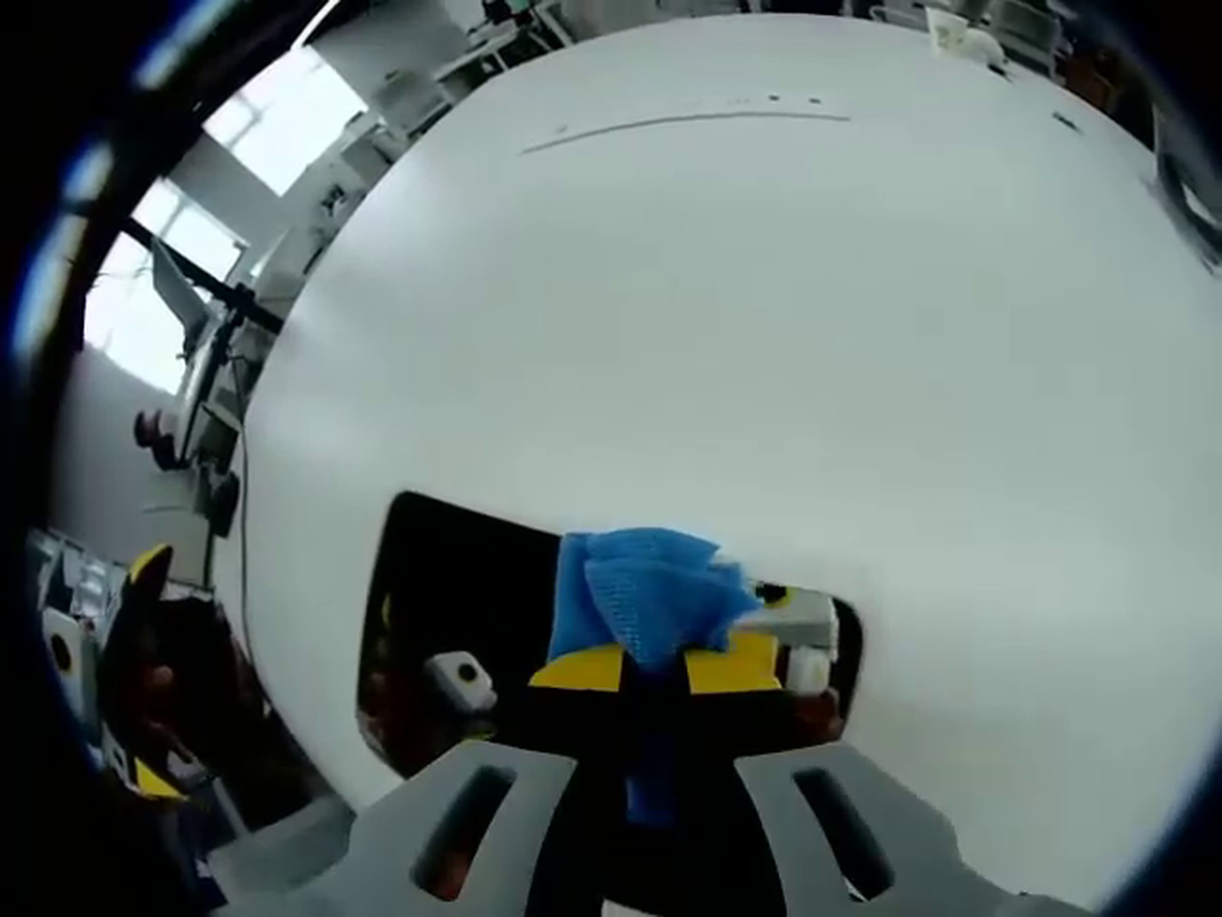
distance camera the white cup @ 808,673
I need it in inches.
The distance from the camera to the white cup @ 808,673 is 4.3in.
